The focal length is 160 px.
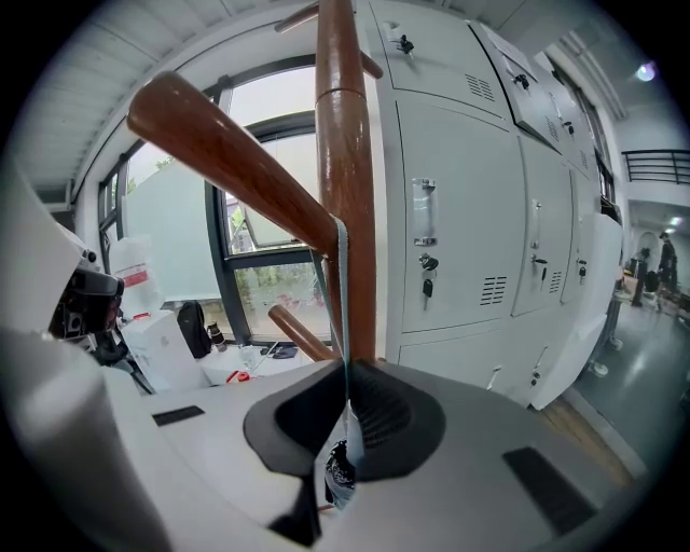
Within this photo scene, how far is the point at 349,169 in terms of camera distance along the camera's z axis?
9.6 centimetres

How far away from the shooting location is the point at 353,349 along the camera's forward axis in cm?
11.5

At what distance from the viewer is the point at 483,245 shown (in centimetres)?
25.4

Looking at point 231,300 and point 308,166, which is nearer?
point 308,166

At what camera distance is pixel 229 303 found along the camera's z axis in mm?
1042

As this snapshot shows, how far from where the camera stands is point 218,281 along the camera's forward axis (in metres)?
0.997

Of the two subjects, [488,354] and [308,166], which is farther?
[308,166]

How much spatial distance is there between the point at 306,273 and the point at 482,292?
3.402ft

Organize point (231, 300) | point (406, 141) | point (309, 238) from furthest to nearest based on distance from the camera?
point (231, 300), point (406, 141), point (309, 238)

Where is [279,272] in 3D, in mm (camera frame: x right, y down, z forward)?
(-484, -49, 1140)

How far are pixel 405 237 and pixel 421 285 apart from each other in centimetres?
8.7

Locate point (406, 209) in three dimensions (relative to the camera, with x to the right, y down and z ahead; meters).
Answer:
(0.097, -0.110, 0.241)

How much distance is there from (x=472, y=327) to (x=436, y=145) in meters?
0.369

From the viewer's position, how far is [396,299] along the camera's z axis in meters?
0.280

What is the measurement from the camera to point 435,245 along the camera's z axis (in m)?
0.255

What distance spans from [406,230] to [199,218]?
4.502 ft

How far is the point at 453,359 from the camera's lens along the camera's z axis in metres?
0.327
